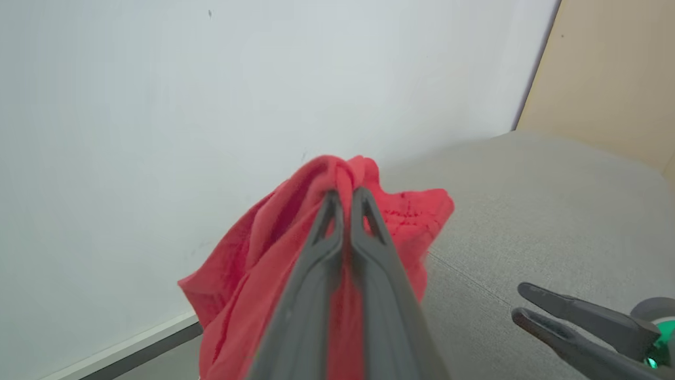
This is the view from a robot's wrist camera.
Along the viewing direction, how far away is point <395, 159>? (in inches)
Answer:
35
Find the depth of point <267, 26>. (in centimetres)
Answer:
49
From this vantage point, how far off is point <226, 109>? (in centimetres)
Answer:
50
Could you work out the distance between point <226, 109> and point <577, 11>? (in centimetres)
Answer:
130
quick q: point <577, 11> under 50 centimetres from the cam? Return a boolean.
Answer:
False
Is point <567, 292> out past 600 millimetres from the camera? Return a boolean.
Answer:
False
